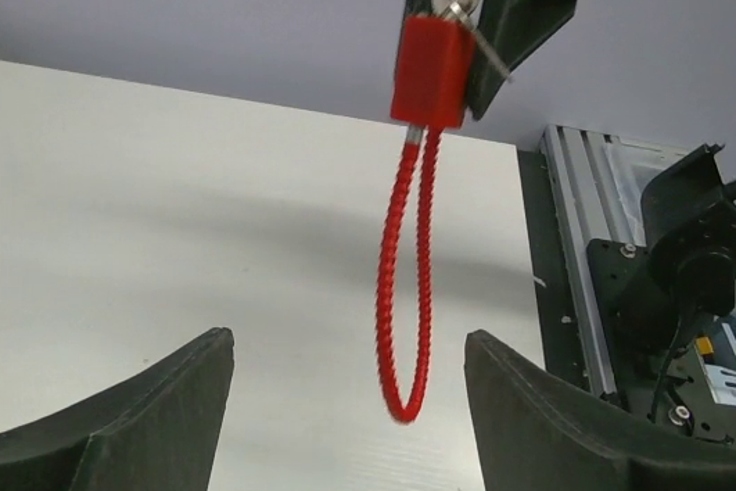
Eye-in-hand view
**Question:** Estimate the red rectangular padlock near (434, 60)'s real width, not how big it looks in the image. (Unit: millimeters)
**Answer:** 22

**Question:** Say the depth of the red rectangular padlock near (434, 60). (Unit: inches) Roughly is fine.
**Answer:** 6

